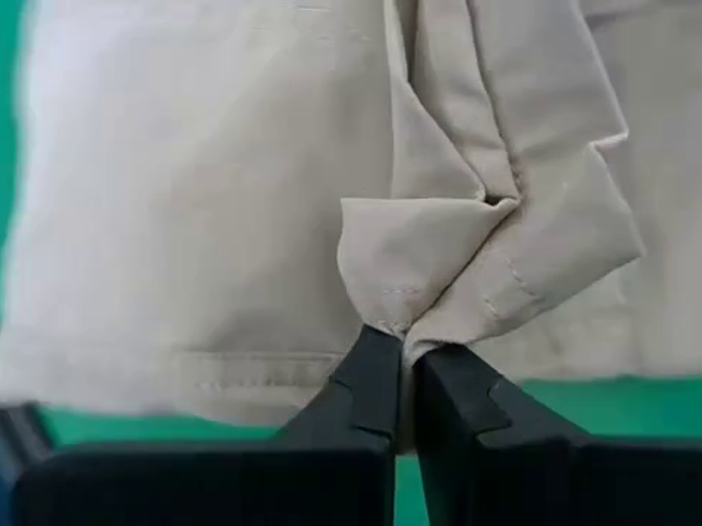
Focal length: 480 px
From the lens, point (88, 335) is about 153 mm away.
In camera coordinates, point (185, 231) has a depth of 151 mm.
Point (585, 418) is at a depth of 207 mm.
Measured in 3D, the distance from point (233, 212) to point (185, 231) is 17 mm.
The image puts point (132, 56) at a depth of 162 mm.
